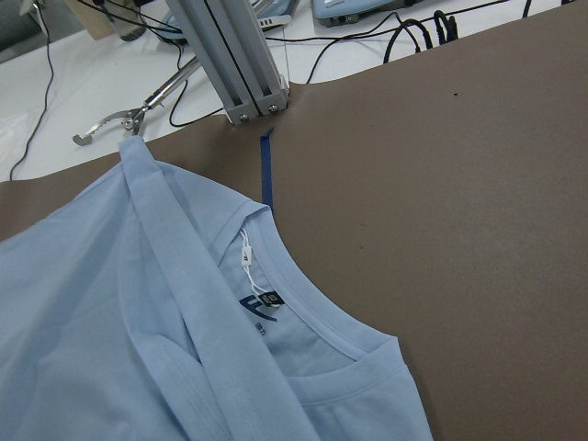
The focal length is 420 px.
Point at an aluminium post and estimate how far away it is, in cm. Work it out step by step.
Pixel: (239, 65)
Edge pixels: (202, 67), (262, 34)
Size in the image = √((262 - 202)² + (67 - 34)²) = 68 px
True size ≈ 6.4 cm
Depth = focal length × true size / size in the image = 420 × 6.4 / 68 = 39.5 cm
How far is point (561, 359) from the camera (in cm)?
24.0
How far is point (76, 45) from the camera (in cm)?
102.9
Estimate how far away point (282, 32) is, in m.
0.76
